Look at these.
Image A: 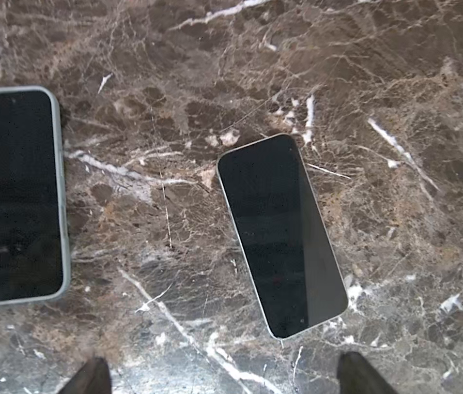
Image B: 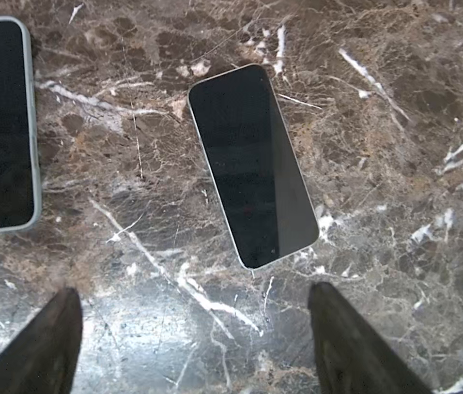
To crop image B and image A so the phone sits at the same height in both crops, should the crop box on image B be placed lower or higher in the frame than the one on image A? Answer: higher
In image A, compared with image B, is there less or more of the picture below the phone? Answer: less
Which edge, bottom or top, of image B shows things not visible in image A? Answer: bottom
